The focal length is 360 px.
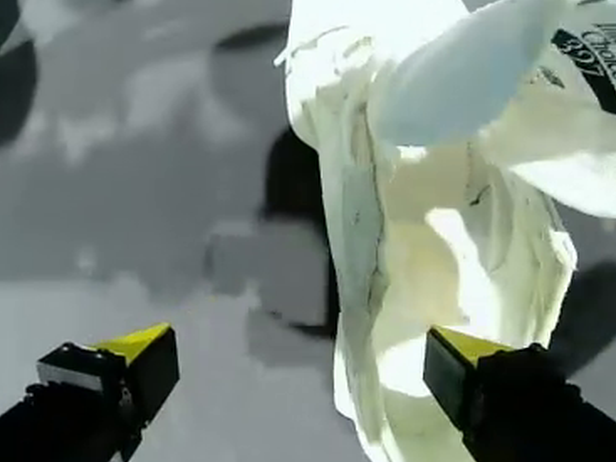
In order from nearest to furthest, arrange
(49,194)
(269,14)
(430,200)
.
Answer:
(430,200) → (269,14) → (49,194)

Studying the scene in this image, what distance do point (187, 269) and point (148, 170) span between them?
0.224 feet

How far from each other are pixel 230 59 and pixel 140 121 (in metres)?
0.073

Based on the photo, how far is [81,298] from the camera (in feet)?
0.730

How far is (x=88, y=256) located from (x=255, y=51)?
18.2 centimetres

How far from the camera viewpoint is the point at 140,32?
0.208 meters

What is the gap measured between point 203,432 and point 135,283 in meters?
0.116

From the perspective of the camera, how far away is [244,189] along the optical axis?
0.674 ft

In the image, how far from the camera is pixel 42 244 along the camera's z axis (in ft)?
0.737

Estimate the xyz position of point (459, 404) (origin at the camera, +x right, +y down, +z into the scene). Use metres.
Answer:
(0.038, 0.045, 0.078)

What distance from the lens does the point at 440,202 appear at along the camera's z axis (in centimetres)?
17.3

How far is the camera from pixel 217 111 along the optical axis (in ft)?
0.672

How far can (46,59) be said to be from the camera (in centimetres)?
21.9

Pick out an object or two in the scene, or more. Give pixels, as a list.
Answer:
- shoe (447, 173)

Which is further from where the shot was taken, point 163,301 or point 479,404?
point 163,301

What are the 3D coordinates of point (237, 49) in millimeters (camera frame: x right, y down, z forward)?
(-46, -114, 202)

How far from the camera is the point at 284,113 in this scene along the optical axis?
200 mm

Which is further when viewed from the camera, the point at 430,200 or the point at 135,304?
the point at 135,304
